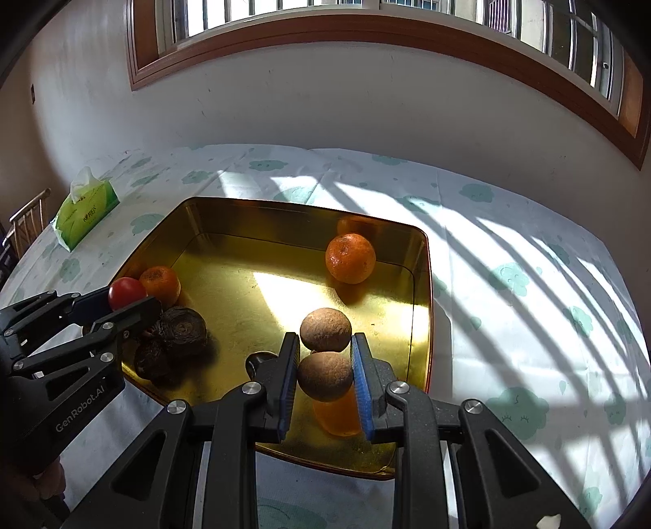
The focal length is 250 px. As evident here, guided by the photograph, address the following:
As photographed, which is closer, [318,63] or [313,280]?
[313,280]

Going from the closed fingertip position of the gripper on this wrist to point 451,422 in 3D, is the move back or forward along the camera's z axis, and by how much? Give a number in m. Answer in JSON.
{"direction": "back", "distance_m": 0.067}

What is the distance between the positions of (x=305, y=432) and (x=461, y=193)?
1.210ft

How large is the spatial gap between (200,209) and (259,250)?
0.264 feet

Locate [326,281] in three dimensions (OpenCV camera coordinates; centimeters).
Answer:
(0.2, 0.4, 21.6)

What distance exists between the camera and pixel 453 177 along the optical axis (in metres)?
0.352

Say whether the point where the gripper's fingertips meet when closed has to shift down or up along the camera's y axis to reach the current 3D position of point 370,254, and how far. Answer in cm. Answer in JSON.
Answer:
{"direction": "up", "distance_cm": 5.4}

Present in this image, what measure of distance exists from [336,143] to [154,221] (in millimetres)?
417

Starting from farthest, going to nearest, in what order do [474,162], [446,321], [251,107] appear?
[251,107] > [474,162] > [446,321]

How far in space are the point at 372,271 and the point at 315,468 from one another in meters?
0.152

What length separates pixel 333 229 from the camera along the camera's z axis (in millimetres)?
217

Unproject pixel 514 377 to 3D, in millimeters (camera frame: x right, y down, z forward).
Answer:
(157, 83, 149)

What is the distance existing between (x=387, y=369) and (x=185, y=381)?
0.482 ft

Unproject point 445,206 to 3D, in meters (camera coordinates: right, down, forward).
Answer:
(0.165, -0.095, 0.302)

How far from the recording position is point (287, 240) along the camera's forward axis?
24.1 cm

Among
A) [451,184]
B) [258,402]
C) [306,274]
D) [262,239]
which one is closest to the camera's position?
[258,402]

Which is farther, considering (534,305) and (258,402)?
(534,305)

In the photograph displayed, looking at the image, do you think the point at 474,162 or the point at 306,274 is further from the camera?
the point at 474,162

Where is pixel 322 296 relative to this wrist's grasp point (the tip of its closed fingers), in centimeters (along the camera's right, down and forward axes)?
(-0.2, -2.0, 7.7)

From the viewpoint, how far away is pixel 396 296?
205mm

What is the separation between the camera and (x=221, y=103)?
1.648 ft

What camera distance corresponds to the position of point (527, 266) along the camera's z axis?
232mm

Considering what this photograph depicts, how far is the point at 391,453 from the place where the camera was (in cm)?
12.5

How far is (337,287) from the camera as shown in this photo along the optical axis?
0.694 ft

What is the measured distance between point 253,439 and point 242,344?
12.0 centimetres

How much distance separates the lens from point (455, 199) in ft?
1.036

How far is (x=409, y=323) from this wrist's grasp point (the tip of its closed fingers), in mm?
89
